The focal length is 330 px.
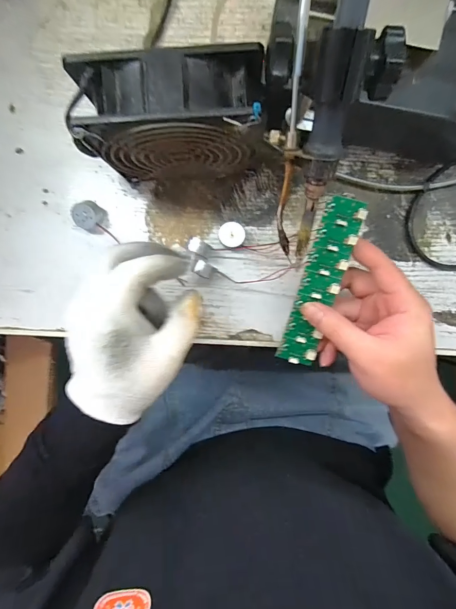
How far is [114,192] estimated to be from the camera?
31.7cm

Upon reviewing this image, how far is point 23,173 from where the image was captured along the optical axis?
1.033ft

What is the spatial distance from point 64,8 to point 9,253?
0.23 metres

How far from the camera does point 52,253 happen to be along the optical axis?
320 mm

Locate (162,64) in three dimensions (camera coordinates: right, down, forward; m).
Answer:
(-0.038, -0.140, 0.194)

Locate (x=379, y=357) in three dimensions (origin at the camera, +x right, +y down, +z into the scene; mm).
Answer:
(111, 39, 244)

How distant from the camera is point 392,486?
42.5 cm

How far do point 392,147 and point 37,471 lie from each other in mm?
452

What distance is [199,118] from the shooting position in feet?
0.66

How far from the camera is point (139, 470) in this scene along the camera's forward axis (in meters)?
0.40

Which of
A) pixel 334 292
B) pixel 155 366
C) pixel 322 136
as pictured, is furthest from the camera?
pixel 334 292

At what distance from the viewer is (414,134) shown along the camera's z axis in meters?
0.30

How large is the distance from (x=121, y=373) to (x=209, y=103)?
0.590 feet

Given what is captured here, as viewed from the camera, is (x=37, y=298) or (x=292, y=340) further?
(x=37, y=298)

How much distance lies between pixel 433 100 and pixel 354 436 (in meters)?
0.39

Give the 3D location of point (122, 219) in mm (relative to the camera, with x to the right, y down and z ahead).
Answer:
(-101, -81, 318)

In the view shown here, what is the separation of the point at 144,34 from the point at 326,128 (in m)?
0.23

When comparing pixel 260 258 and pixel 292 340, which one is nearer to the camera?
pixel 292 340

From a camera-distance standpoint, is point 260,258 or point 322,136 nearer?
point 322,136

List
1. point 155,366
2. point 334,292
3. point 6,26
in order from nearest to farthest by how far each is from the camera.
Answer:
1. point 155,366
2. point 334,292
3. point 6,26

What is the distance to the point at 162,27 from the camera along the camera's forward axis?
1.002ft

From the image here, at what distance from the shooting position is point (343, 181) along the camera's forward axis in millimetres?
315

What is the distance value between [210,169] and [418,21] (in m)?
0.17
